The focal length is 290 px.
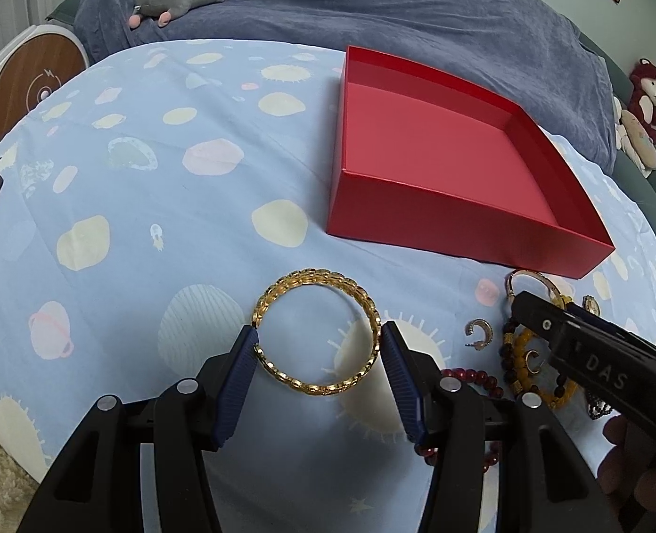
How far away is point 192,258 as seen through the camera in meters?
0.15

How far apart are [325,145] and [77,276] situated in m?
0.20

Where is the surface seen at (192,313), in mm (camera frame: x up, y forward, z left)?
(-24, 131, 67)

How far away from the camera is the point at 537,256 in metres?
0.17

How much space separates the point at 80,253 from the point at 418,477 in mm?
226

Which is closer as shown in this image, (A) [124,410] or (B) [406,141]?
(A) [124,410]

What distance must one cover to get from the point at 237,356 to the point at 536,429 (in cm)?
9.7

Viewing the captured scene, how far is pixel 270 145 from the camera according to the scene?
0.681 feet

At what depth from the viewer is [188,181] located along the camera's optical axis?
17.5cm

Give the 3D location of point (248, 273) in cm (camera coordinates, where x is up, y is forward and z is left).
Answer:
(-0.4, 14.8, 4.2)

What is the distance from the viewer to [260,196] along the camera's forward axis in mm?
177

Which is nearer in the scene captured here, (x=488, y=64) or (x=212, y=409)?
(x=212, y=409)

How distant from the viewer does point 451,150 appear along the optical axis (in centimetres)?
25.1

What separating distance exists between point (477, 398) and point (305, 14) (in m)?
1.11

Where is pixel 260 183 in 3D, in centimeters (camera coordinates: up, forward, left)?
(5.5, 18.3, 4.5)

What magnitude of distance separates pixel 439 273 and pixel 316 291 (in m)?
0.08

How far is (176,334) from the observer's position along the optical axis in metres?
0.12

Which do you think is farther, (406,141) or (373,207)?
(406,141)

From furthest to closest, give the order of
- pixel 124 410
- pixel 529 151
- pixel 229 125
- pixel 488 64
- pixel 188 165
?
pixel 488 64
pixel 529 151
pixel 229 125
pixel 188 165
pixel 124 410

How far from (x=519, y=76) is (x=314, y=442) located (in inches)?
51.09

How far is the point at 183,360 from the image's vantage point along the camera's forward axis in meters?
0.12

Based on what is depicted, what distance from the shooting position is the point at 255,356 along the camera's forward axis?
119mm

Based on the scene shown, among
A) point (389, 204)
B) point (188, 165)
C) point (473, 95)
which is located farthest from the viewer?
point (473, 95)
